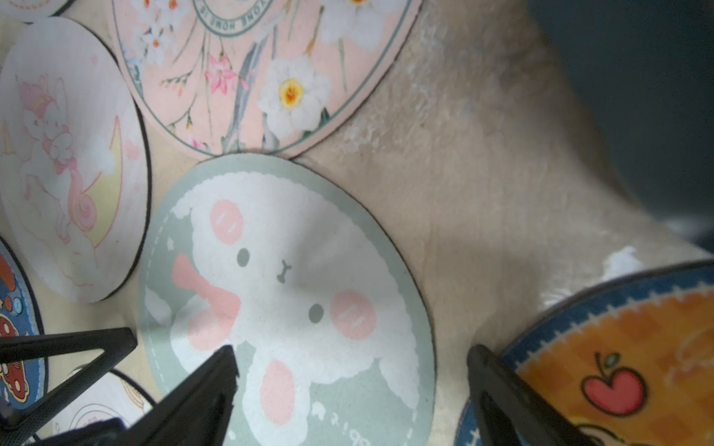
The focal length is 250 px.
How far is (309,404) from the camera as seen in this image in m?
0.126

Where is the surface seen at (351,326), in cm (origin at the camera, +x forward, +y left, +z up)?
(11.4, 0.0, -4.5)

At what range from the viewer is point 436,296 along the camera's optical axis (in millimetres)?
101

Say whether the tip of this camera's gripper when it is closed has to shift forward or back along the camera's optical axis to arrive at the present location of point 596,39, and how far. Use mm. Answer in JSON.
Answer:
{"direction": "back", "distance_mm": 23}

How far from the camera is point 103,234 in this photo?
170mm

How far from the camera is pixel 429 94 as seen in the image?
0.094m

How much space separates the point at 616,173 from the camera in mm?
77

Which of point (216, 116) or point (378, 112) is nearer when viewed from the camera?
point (378, 112)

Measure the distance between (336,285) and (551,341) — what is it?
3.24 inches

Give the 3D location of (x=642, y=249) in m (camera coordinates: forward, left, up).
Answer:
(0.078, -0.090, -0.009)

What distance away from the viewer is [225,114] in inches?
4.98

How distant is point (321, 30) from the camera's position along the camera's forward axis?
106 millimetres

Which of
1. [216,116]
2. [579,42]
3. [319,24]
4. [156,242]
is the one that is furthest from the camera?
[156,242]

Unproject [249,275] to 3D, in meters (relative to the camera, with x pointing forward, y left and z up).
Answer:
(0.131, 0.054, -0.027)

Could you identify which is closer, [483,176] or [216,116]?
[483,176]

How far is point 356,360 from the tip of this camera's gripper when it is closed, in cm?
2.2

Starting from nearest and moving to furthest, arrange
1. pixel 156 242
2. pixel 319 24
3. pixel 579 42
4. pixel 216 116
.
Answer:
1. pixel 579 42
2. pixel 319 24
3. pixel 216 116
4. pixel 156 242

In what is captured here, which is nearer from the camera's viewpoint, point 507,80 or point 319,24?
point 507,80

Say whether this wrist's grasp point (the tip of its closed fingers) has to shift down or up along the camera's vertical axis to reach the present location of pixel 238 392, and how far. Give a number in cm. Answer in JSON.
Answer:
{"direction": "down", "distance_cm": 4.0}

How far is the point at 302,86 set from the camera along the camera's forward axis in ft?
0.364

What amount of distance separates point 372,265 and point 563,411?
0.270ft

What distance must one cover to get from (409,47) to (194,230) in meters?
0.138

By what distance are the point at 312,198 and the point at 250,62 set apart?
6.7 cm

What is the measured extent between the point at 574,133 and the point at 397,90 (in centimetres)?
6.1

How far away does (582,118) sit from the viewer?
79mm

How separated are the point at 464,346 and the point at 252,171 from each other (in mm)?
119

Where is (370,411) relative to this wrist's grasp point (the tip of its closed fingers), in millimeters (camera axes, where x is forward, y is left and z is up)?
(20, -8, -31)
